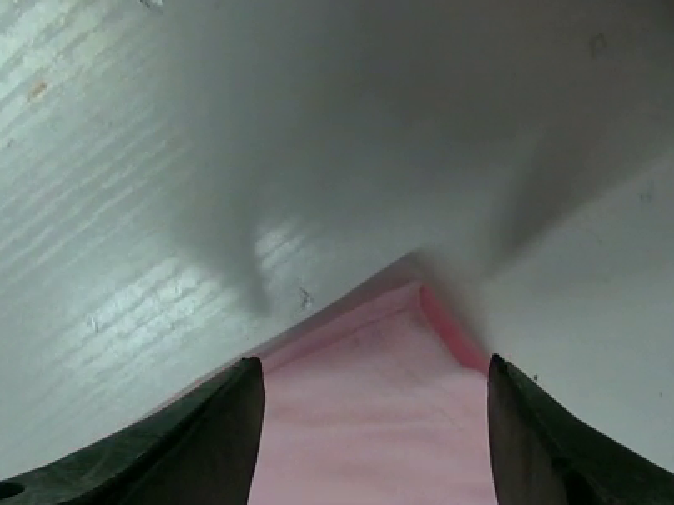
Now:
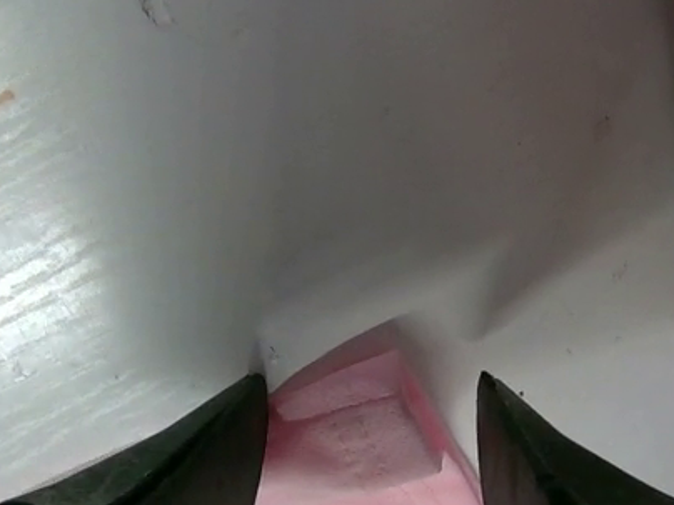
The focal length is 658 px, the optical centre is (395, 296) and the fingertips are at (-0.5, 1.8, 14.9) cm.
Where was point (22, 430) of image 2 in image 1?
[99, 378]
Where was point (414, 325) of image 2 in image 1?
[434, 258]
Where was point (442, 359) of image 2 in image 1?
[466, 290]
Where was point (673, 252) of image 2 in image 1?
out of view
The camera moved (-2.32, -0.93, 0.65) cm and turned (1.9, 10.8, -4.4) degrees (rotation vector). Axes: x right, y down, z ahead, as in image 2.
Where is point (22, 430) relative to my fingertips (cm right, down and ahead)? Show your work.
Match in image 1: (99, 378)
Lens distortion: small
Corrected for the turn = (99, 378) rotated by (-1.9, -10.8, 4.4) degrees = (-75, 380)
Shift in x = -75 − 22 = -97 px
Pixels from centre = -75 − 395 = -470 px
Depth = (focal length × move right − pixels from centre × move ahead) / shift = (658 × (-2.32) − (-470) × 0.65) / (-97) = (-1526.56 − (-305.5)) / (-97) = -1221.06 / (-97) = 12.6 cm
Right of the camera = (x − centre x) × depth / focal length = (22 − 395) × 12.6 / 658 = -7.1 cm
Down from the camera = (y − centre y) × depth / focal length = (430 − 296) × 12.6 / 658 = 2.6 cm
Offset = (right, down, depth) − fingertips = (-7.1, 2.6, 12.6) − (-0.5, 1.8, 14.9) = (-6.6, 0.8, -2.3) cm
Between the fingers? no
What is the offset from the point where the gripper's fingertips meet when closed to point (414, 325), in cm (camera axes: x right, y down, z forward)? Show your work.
Match in image 1: (434, 258)
Lens distortion: small
Corrected for the turn = (434, 258) rotated by (-1.9, -10.8, 4.4) degrees = (312, 278)
Shift in x = 312 − 414 = -102 px
Pixels from centre = 312 − 395 = -83 px
Depth = (focal length × move right − pixels from centre × move ahead) / shift = (658 × (-2.32) − (-83) × 0.65) / (-102) = (-1526.56 − (-53.95)) / (-102) = -1472.61 / (-102) = 14.4 cm
Right of the camera = (x − centre x) × depth / focal length = (414 − 395) × 14.4 / 658 = 0.4 cm
Down from the camera = (y − centre y) × depth / focal length = (325 − 296) × 14.4 / 658 = 0.6 cm
Offset = (right, down, depth) − fingertips = (0.4, 0.6, 14.4) − (-0.5, 1.8, 14.9) = (0.9, -1.2, -0.5) cm
Between the fingers? maybe
